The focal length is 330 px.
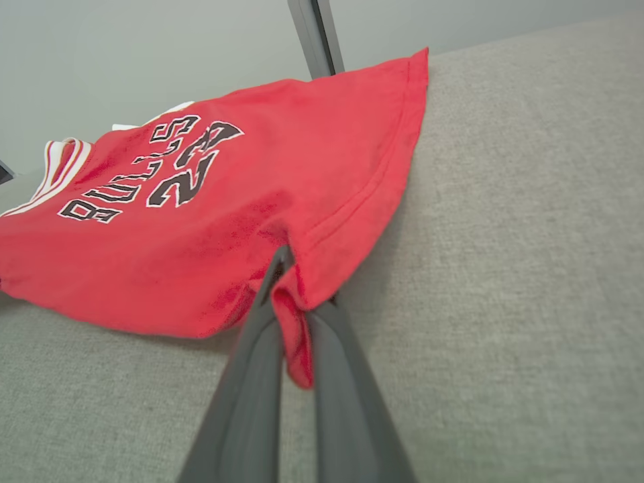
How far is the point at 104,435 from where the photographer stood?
0.459 ft

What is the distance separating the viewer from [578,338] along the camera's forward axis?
4.60 inches

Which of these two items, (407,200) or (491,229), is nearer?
(491,229)

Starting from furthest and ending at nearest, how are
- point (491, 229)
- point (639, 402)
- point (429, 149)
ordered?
point (429, 149)
point (491, 229)
point (639, 402)

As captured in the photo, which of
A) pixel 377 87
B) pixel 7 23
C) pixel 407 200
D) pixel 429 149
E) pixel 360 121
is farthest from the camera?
pixel 7 23

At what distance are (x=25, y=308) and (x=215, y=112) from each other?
0.728 feet

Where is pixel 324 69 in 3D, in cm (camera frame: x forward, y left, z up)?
(60.4, -0.4, 32.0)

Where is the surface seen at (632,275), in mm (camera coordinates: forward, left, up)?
(125, -116, -13)

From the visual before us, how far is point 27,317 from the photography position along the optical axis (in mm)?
203

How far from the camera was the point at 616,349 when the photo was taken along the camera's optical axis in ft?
0.368

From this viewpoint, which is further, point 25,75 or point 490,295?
point 25,75

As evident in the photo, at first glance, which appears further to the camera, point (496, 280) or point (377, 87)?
point (377, 87)

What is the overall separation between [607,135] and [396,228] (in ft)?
0.400

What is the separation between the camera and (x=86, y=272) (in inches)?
7.52

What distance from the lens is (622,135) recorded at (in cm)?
17.1

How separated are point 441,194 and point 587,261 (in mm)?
68

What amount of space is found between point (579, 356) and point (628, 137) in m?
0.128

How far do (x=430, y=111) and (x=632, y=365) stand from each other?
182mm

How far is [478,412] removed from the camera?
111 mm

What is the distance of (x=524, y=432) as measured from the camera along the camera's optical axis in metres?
0.105

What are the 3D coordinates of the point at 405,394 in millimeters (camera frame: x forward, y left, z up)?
(120, -30, -55)

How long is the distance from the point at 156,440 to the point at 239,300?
0.067 m

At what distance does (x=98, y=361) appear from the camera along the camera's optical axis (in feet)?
0.541
